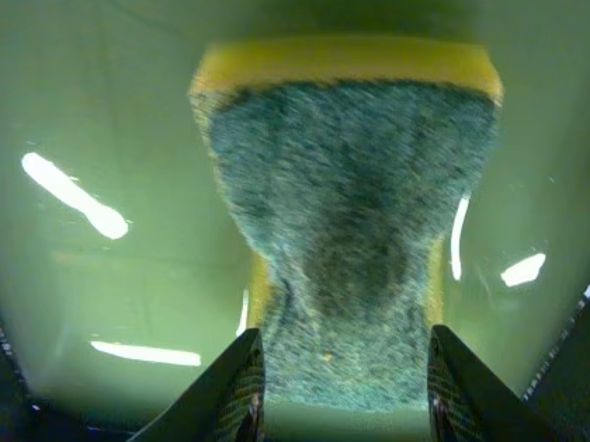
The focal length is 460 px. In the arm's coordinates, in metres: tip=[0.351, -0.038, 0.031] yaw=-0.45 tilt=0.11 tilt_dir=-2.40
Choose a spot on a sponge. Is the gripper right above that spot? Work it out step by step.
Sponge: pixel (346, 119)
Spot straight below the gripper: (350, 311)
Gap right in the picture ≈ -0.001 m
Gap up in the picture ≈ 0.047 m
Picture right, in the arm's axes = (cos(yaw), sin(yaw)) = (cos(-0.45), sin(-0.45)) = (0.900, -0.435)
Picture up, in the arm's axes = (-sin(yaw), cos(yaw)) = (0.435, 0.900)
Move = gap right × picture right + gap up × picture up = -0.001 × (0.900, -0.435) + 0.047 × (0.435, 0.900) = (0.020, 0.043) m
Goal = tip + move = (0.351, -0.038) + (0.020, 0.043) = (0.371, 0.005) m
Length of the move = √(0.020² + 0.043²) = 0.047 m
Lined up (within 0.02 m)? 0.047 ≥ 0.02, so no
